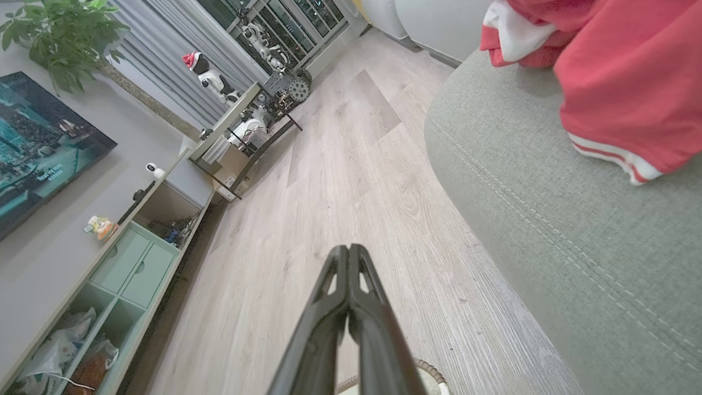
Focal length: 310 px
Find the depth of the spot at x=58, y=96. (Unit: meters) Roughly 2.174 m.
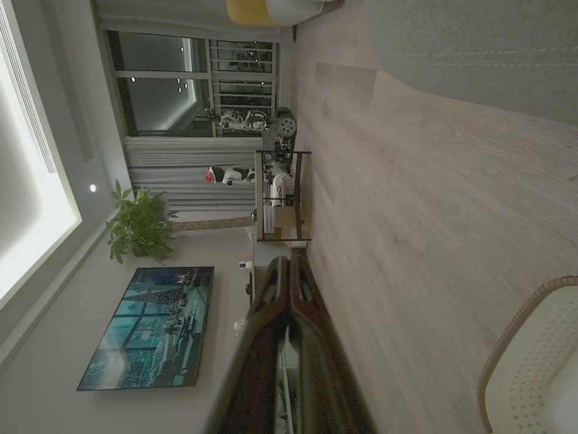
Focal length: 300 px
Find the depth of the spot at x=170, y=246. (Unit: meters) Roughly 3.208 m.
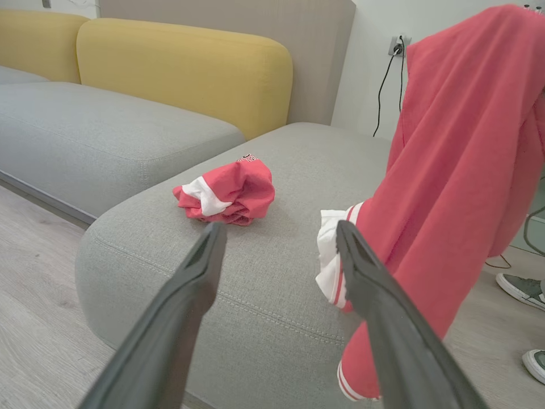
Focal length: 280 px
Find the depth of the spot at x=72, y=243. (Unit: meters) Roughly 0.914 m.
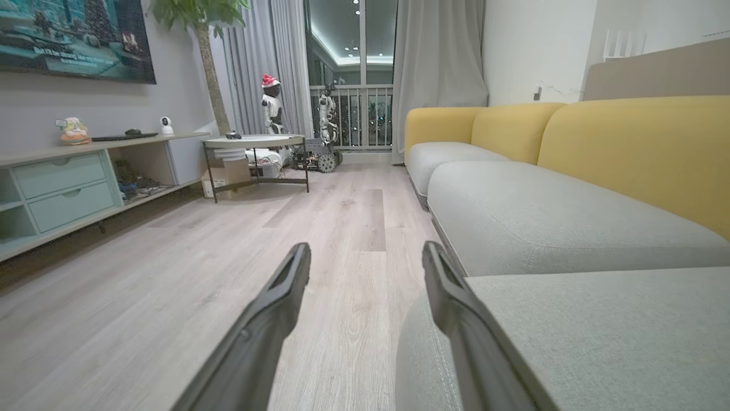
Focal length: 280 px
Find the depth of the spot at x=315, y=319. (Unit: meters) Roughly 0.909 m.
